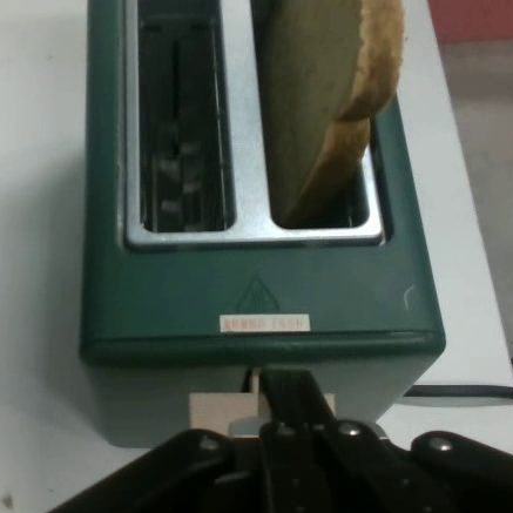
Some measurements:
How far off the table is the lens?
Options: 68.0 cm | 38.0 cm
38.0 cm

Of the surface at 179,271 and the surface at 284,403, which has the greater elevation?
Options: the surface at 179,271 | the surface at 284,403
the surface at 284,403

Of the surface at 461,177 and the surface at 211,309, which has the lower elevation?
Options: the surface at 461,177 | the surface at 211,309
the surface at 461,177

